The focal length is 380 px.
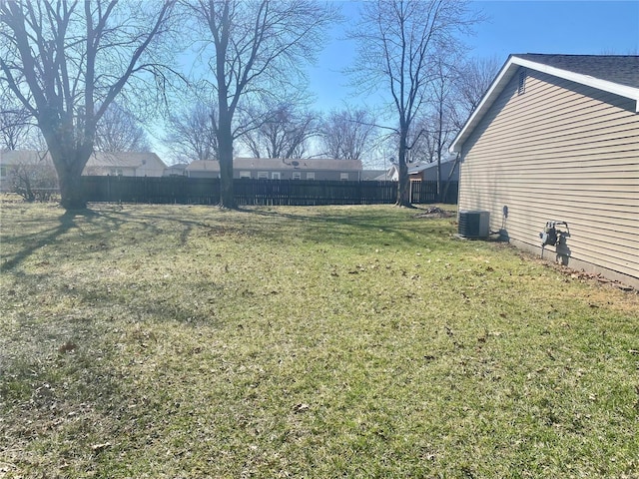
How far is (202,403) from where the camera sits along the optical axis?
267cm

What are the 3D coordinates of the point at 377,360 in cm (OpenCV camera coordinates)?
(51, 105, 332)

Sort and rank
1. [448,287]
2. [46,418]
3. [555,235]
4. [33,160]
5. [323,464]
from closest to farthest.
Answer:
[323,464]
[46,418]
[448,287]
[555,235]
[33,160]

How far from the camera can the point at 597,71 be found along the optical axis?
683 centimetres

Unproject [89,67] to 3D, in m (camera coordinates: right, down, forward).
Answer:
(-9.84, -7.36, 16.39)

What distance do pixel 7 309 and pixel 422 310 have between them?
4842mm

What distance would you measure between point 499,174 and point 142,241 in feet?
30.4

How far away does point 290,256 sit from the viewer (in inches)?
304

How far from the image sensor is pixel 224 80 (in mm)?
19078

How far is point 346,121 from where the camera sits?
53.6 m

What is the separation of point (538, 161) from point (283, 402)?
26.3 ft

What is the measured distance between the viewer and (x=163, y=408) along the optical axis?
2.61 m

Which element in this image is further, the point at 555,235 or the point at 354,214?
the point at 354,214

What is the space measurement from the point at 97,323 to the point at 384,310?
10.4 feet

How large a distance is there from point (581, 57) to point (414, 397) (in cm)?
907

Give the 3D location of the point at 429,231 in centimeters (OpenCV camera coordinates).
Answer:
(336, -26, 1169)

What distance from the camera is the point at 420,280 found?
594 cm

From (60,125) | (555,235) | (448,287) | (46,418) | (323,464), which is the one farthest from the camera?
(60,125)

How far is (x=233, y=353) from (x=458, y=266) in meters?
4.81

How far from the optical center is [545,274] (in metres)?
6.41

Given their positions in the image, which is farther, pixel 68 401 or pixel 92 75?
pixel 92 75

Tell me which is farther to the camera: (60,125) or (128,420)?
(60,125)

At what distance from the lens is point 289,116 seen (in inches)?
972
